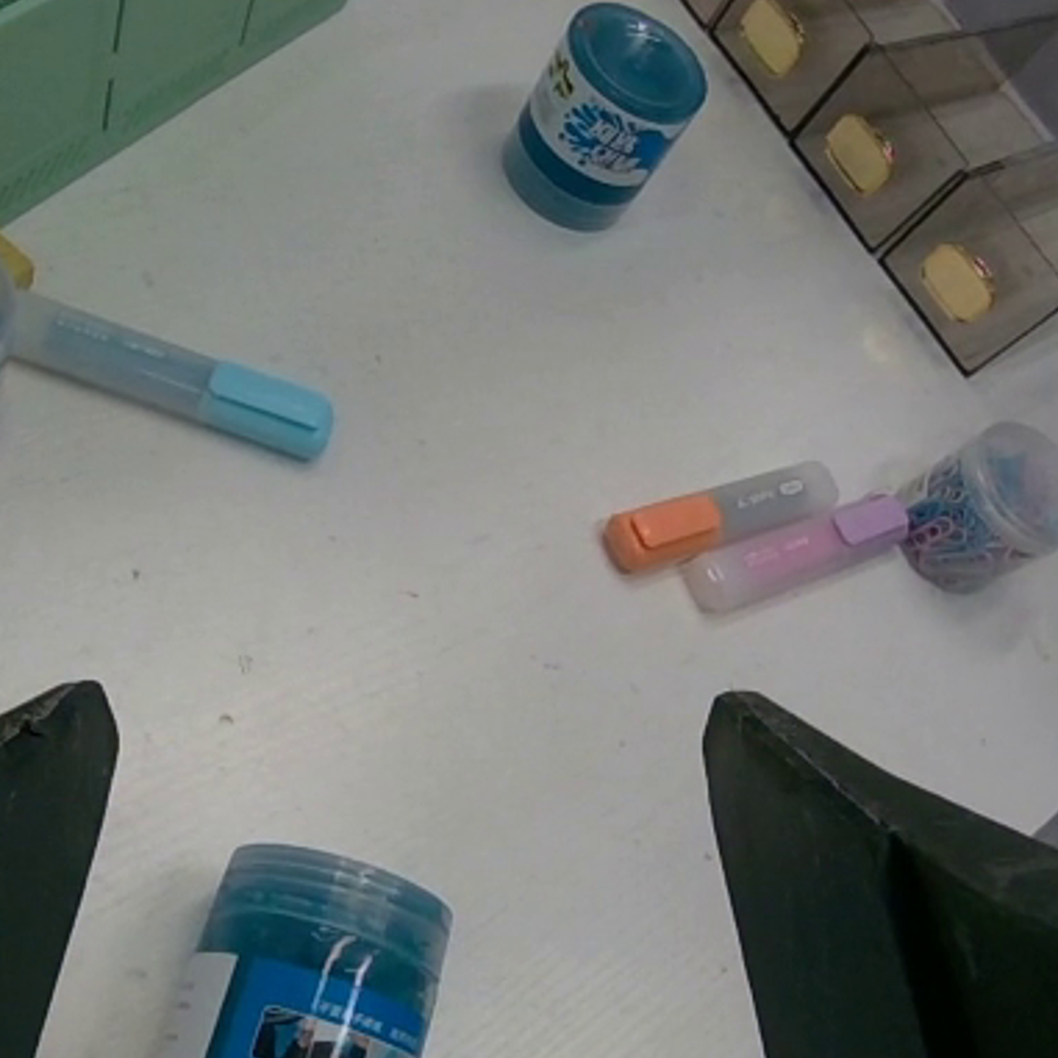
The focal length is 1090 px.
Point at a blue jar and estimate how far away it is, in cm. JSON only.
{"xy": [306, 989], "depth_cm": 25.8}
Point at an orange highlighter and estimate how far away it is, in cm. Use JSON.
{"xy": [670, 531], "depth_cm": 41.9}
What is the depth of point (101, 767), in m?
0.148
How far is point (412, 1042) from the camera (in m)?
0.268
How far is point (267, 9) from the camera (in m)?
0.436
